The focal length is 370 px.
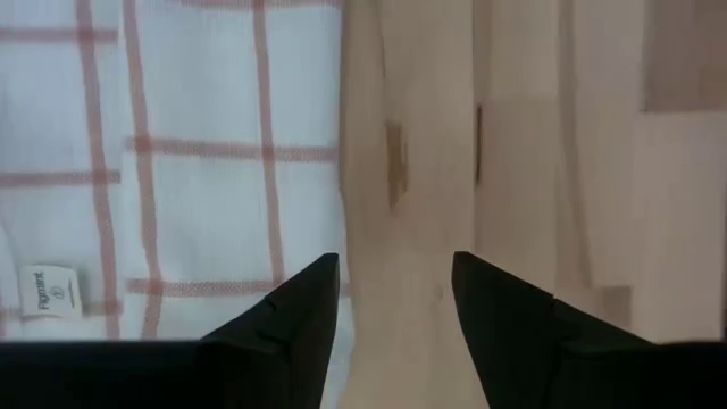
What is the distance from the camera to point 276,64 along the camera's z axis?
6.99 inches

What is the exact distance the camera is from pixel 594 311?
201 millimetres

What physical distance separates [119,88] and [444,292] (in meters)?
0.190

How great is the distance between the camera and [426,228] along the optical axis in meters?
0.190

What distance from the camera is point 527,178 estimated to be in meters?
0.191

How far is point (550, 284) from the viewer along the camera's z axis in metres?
0.197

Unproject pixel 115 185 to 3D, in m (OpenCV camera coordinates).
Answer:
(-0.123, -0.011, 0.178)

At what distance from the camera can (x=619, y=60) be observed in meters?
0.187

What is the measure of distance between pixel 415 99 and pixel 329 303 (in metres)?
0.126

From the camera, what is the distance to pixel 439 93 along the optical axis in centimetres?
18.3

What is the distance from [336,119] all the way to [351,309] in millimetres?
97

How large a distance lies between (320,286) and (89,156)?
0.163m

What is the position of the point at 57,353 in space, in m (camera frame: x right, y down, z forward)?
(-0.029, 0.014, 0.034)

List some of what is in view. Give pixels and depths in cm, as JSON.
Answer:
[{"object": "small white tag", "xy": [53, 289], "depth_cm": 18.2}]

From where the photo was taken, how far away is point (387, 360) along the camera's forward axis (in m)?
0.197
